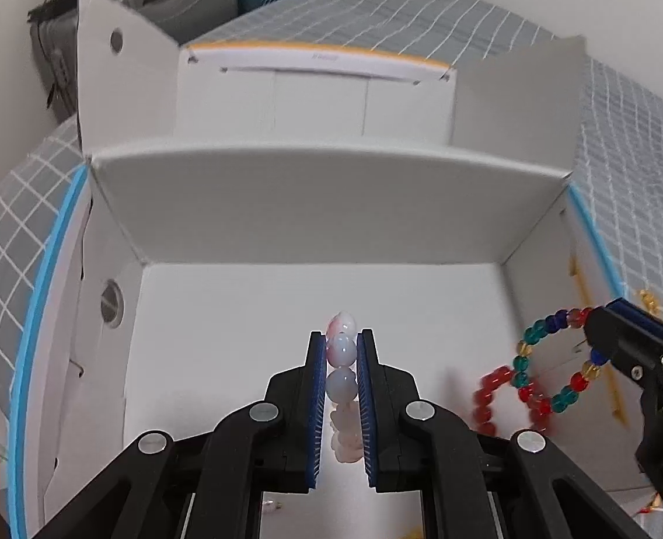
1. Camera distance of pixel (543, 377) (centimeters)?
Somewhere near 24.9 centimeters.
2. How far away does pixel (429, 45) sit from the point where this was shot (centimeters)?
About 65.1 centimeters.
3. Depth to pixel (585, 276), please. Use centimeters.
Depth: 20.6 centimeters.
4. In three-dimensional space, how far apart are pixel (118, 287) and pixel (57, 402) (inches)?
Estimated: 4.3 inches.
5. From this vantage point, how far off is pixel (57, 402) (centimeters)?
Looks like 13.4 centimeters.
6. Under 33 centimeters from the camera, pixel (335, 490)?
Yes.
